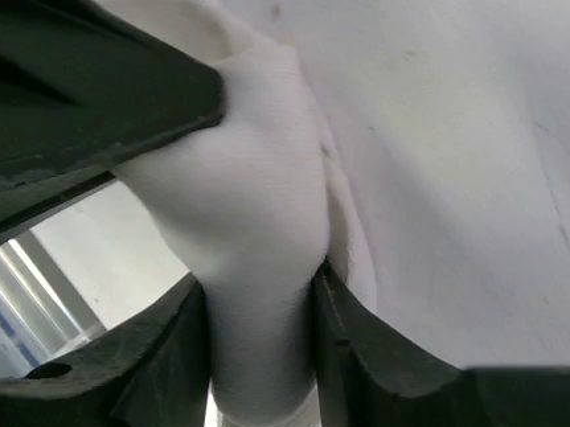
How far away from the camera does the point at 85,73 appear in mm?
90

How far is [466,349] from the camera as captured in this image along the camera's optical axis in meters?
0.134

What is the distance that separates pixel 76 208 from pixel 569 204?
0.558 ft

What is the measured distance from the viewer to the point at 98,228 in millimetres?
200

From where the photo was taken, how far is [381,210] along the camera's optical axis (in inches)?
5.10

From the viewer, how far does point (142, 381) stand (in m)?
0.079

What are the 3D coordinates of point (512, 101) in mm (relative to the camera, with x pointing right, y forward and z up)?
(45, 102, 22)

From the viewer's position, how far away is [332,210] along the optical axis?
0.131m

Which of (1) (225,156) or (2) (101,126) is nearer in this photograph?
(2) (101,126)

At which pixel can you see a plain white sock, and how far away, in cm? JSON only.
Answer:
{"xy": [247, 179], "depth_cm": 11.3}

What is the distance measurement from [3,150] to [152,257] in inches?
4.72

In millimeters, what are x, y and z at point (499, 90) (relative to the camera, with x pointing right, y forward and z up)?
(43, 103, 24)

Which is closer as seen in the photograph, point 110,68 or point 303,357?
point 110,68

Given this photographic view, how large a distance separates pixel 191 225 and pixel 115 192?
0.262ft

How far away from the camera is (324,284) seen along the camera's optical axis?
121 mm

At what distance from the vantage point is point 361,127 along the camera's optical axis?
0.122 meters

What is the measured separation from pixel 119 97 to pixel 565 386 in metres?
0.083

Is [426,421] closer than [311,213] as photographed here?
Yes
